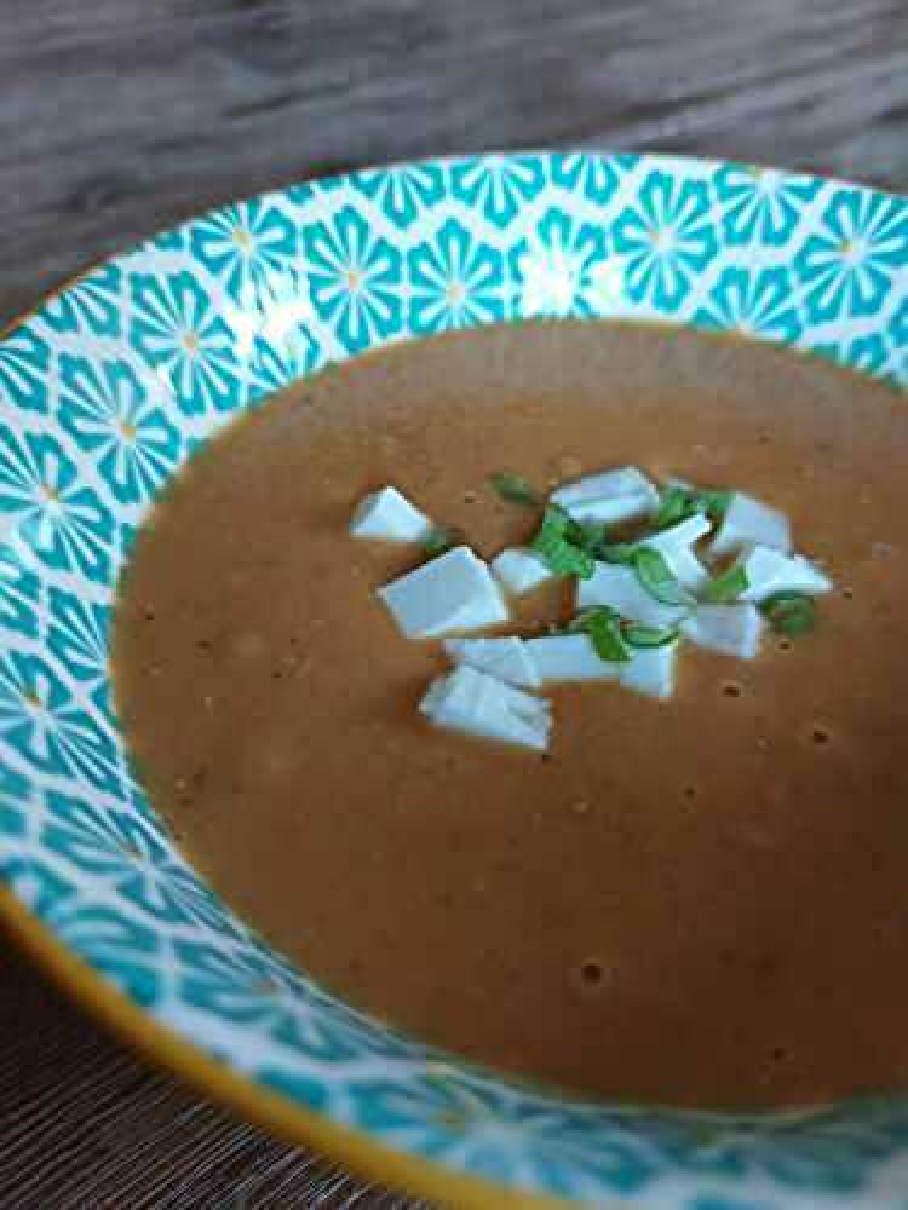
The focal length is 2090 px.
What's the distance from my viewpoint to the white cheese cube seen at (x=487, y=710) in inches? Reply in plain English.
Maybe 13.0 in.

